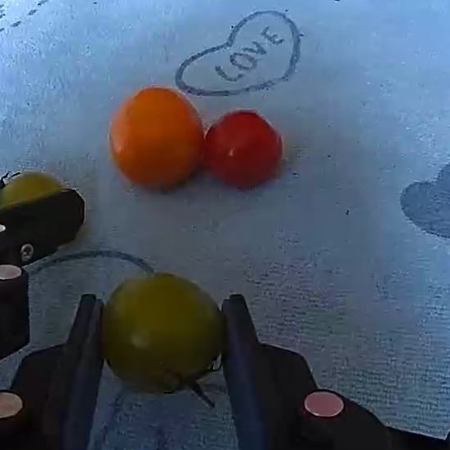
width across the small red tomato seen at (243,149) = 3 centimetres.
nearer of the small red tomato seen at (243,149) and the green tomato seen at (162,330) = The green tomato.
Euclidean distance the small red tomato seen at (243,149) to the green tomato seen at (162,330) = 9 centimetres.
